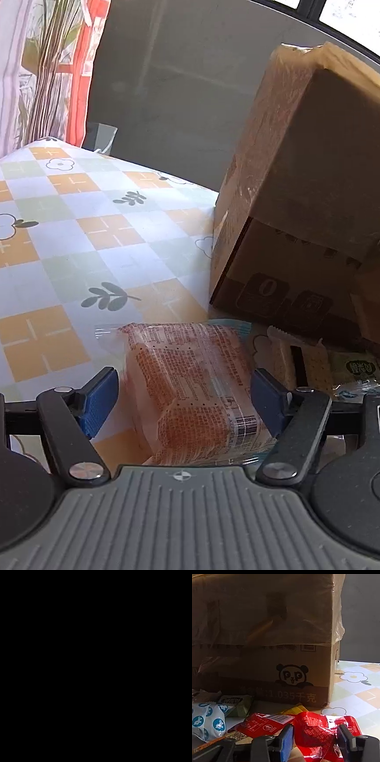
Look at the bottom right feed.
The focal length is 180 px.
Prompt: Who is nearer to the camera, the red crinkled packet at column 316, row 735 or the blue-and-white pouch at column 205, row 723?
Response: the red crinkled packet

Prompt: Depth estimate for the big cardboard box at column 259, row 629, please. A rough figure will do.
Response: 248 mm

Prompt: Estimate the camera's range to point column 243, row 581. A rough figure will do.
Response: 234 mm

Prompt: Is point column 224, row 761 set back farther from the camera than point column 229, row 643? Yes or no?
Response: no

